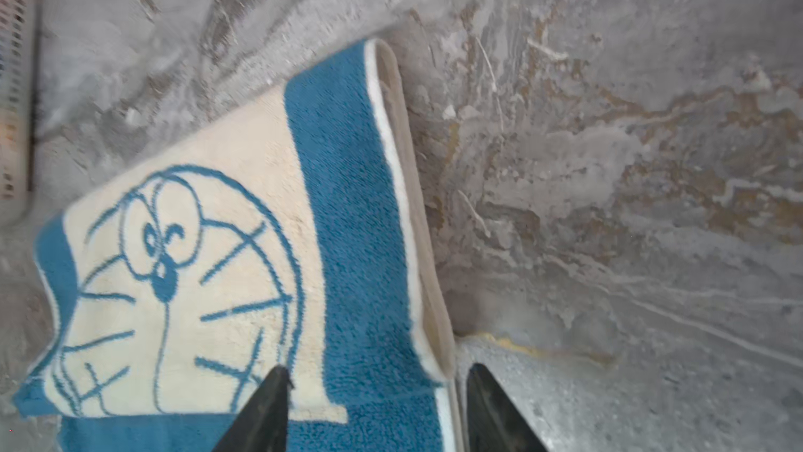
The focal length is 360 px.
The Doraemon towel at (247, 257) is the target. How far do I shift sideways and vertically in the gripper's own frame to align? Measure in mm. Go 66 millimeters left and 29 millimeters down.
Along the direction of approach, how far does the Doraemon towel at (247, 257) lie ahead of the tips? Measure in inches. 3 inches.
